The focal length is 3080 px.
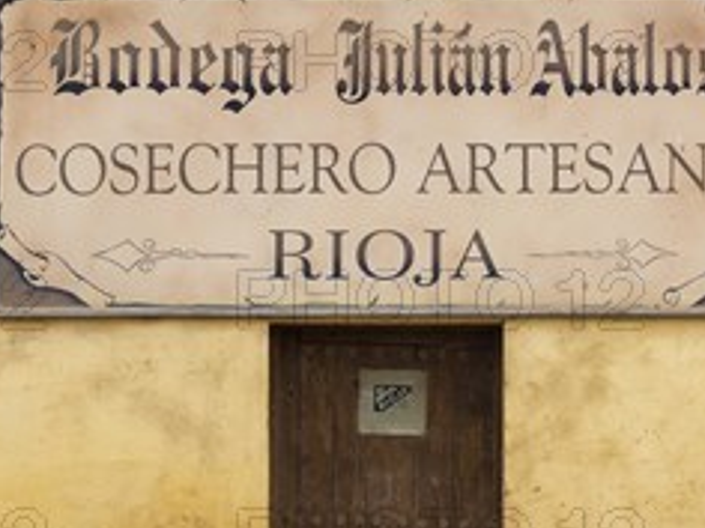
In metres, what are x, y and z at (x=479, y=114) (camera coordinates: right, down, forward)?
(0.54, -0.63, 13.08)

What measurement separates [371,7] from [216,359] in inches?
64.4

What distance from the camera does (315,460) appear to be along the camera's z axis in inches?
523

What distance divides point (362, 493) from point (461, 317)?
0.90 meters

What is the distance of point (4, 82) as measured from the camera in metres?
13.2

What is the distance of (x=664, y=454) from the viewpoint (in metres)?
13.0

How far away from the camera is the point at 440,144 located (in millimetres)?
13074

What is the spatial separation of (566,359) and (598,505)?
0.64 metres

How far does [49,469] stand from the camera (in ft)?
42.9

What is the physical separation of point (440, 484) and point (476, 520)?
219 millimetres

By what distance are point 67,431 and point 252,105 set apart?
5.20ft

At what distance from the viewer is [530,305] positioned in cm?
1298

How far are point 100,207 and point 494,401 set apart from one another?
188 centimetres

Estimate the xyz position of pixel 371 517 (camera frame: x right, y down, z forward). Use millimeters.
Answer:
(82, 1093, 13239)

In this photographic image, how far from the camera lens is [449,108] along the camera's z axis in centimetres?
1309

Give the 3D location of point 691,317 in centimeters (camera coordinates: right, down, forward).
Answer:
(143, 23, 1296)

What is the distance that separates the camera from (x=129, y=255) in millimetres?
13089

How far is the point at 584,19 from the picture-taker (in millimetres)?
13086
